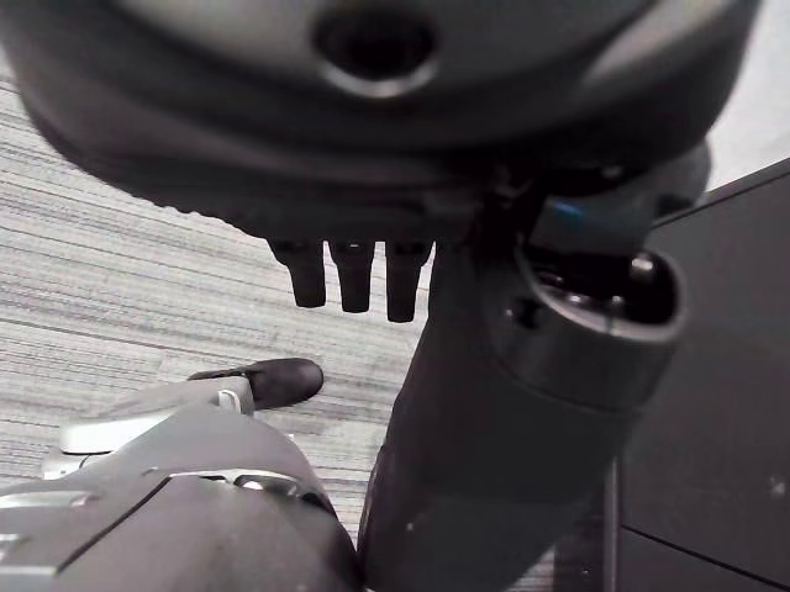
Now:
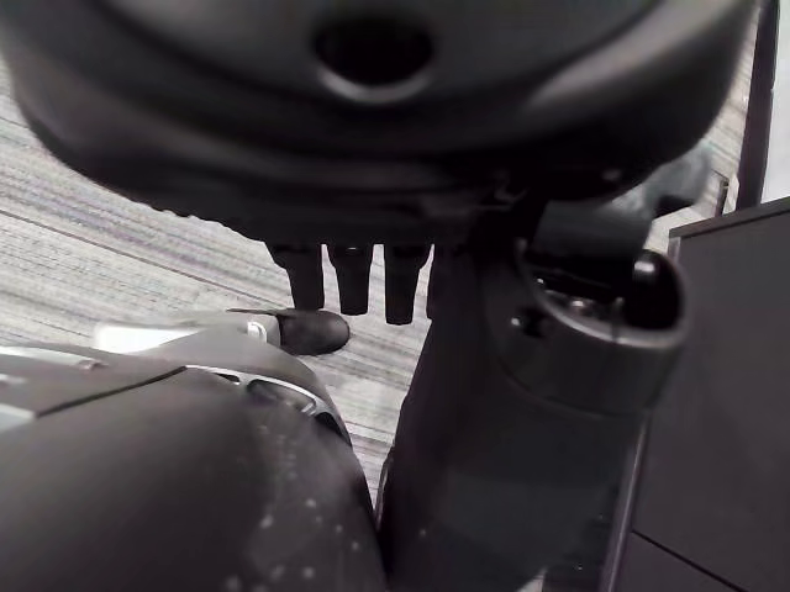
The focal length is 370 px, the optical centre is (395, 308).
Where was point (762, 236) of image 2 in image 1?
out of view
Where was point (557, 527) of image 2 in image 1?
on the gripper
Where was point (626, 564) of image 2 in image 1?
on the gripper
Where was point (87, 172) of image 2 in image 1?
on the gripper
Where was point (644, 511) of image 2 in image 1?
on the gripper
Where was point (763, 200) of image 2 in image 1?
out of view
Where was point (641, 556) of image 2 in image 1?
on the gripper
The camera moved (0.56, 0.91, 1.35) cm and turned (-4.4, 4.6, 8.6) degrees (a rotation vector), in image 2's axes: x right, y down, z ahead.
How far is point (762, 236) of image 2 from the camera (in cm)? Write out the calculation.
Match in image 1: out of view, so can't triangulate
Depth by eye ≈ 49.5 cm
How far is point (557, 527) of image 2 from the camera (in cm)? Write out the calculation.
Match in image 1: it moves with the camera, so can't triangulate
Depth by eye ≈ 6.7 cm
